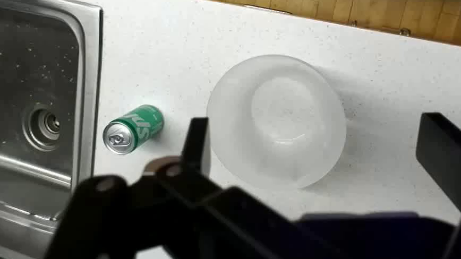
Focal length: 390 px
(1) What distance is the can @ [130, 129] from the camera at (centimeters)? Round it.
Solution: 60
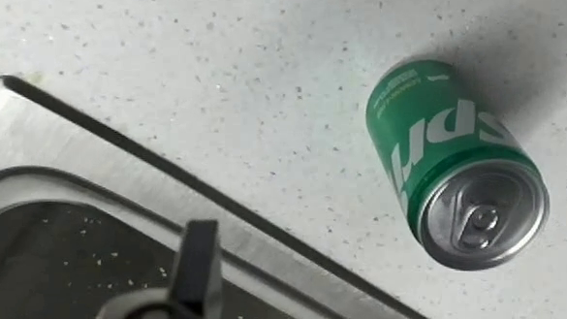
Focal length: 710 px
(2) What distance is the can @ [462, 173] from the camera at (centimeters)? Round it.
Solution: 28
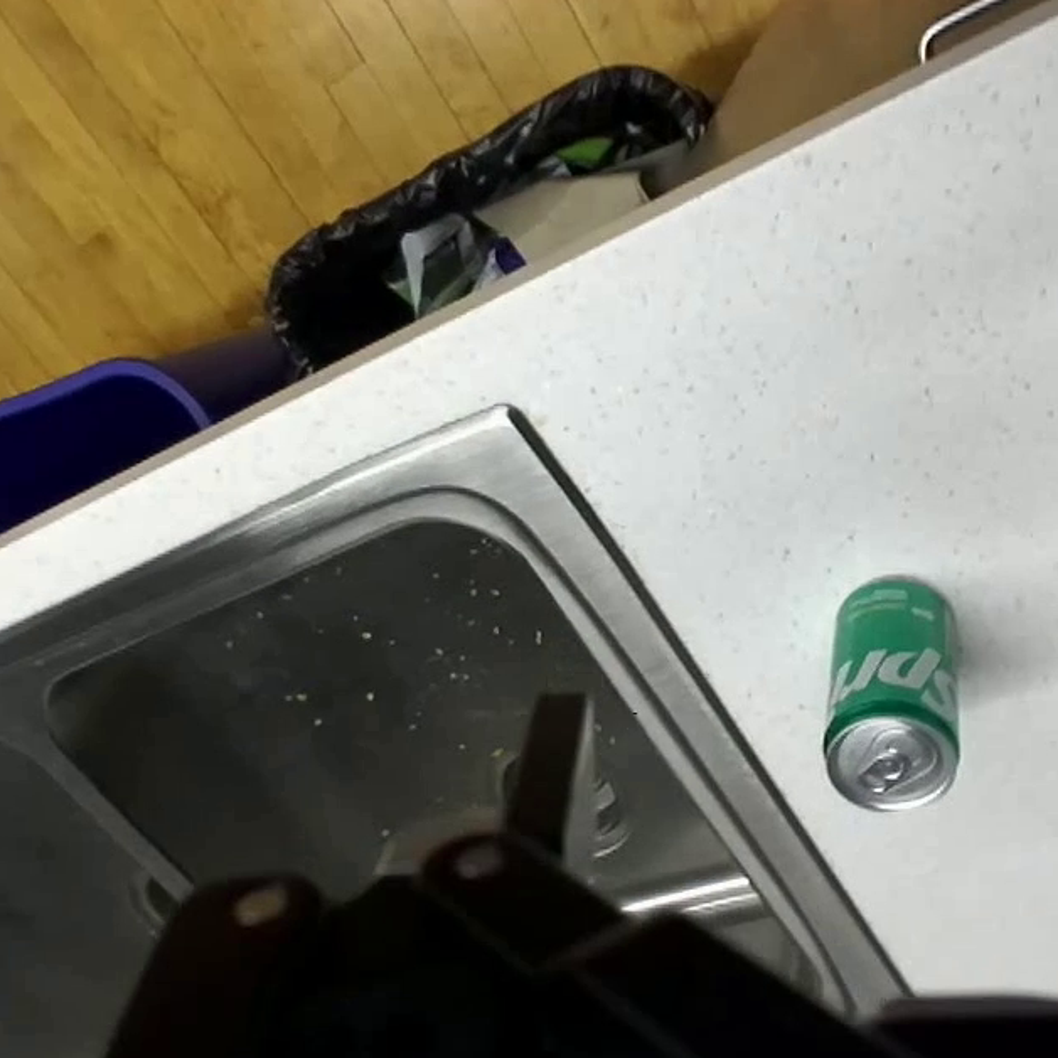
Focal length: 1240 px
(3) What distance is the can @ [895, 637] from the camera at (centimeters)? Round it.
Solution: 55
